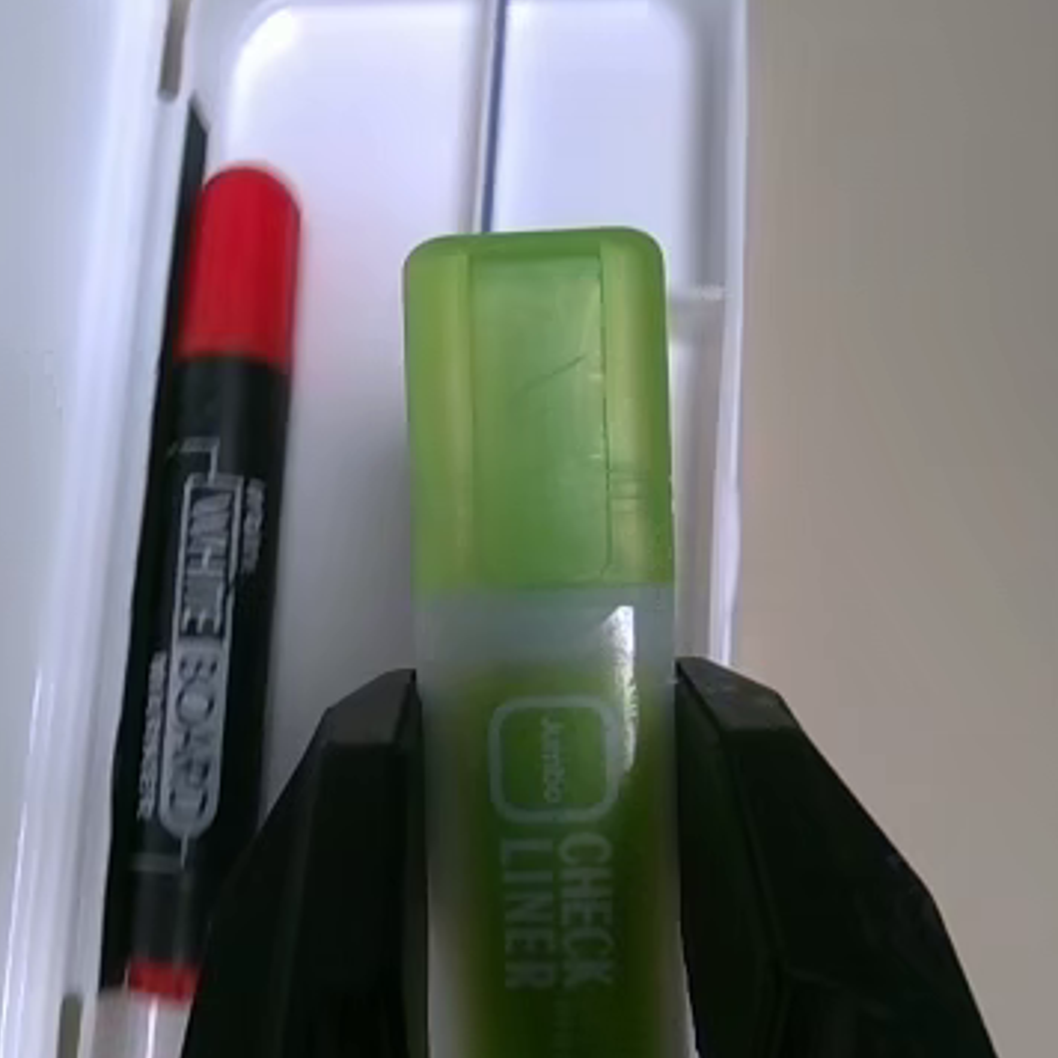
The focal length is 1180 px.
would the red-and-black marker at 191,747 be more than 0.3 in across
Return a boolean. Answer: True
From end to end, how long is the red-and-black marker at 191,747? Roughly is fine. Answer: About 5 in.
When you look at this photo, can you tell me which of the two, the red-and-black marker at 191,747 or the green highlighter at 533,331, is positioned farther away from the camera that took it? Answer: The red-and-black marker.
